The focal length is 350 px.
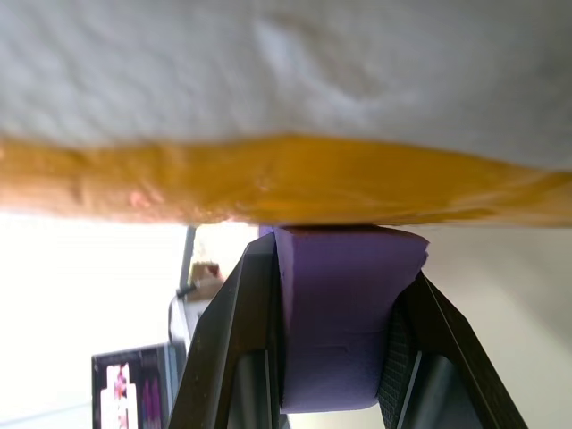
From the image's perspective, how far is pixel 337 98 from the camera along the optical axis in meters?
0.049

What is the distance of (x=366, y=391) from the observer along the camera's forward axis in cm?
7.6

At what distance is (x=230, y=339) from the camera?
0.060 metres

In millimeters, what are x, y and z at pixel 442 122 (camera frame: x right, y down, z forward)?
(23, -14, 50)

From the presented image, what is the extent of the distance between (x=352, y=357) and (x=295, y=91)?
0.053 meters

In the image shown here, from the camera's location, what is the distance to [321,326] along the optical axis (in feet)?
0.220

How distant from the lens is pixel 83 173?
0.055m

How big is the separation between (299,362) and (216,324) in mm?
19

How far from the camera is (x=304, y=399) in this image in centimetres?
7.4

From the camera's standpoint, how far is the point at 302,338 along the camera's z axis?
68 mm

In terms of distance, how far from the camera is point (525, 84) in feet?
0.156

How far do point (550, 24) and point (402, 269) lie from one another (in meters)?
0.042

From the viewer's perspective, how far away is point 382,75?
4.7cm

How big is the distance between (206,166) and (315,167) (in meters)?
0.017

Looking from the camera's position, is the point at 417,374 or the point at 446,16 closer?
the point at 446,16

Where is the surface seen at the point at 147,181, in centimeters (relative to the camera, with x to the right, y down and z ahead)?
(-2.3, -0.6, 5.8)

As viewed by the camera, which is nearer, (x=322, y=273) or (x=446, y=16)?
(x=446, y=16)

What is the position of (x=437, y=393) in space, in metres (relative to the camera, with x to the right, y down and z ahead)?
(0.028, 0.032, 0.063)

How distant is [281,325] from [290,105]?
0.042 m

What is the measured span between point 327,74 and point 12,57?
3.9 cm
